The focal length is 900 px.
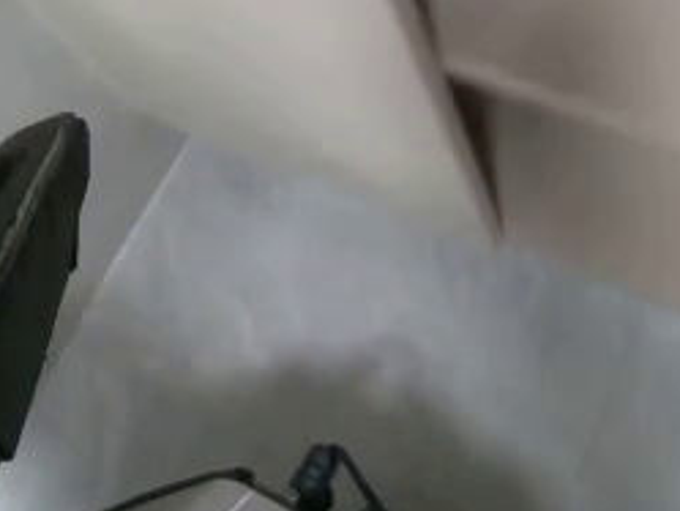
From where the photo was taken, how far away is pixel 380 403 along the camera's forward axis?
2.978 feet

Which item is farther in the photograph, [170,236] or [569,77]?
[170,236]

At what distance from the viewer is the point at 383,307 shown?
0.934 meters

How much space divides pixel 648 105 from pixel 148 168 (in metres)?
0.624

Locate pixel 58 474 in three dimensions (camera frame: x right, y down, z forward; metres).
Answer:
(-0.304, 0.235, 1.008)

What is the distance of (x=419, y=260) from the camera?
93.0 cm

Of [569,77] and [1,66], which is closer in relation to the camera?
[569,77]

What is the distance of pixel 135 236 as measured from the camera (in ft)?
3.449

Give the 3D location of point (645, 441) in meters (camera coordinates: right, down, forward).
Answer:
(0.274, 0.165, 0.811)

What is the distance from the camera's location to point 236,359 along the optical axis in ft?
3.195

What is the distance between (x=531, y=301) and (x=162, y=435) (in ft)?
1.355

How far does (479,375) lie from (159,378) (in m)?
0.350

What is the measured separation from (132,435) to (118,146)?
31.1cm

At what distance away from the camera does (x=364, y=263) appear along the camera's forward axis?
955 mm

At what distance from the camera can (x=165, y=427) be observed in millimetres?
979

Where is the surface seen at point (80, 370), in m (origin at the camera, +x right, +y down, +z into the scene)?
(-0.290, 0.127, 1.030)

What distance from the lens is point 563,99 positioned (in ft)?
1.714

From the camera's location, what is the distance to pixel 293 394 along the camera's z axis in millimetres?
940

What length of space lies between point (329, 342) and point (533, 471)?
0.241 metres

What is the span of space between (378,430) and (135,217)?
1.172 ft
